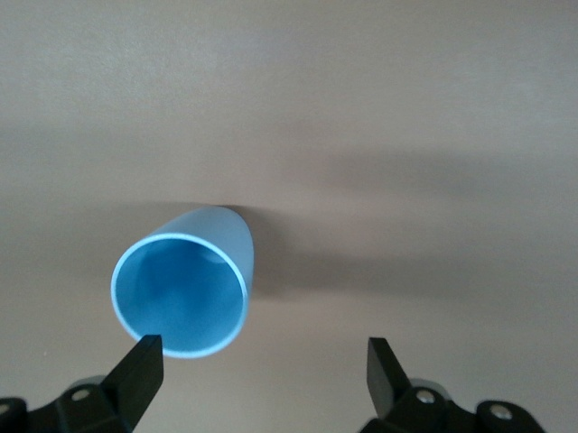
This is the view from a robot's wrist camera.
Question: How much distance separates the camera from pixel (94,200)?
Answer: Roughly 28.8cm.

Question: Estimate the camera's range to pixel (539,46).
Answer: Somewhere near 24.8cm.

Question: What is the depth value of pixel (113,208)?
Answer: Roughly 29.0cm.

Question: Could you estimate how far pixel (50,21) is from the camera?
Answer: Around 25.0cm.

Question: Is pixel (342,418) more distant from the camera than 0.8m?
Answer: nope

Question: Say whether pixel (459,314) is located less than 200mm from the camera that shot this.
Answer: nope

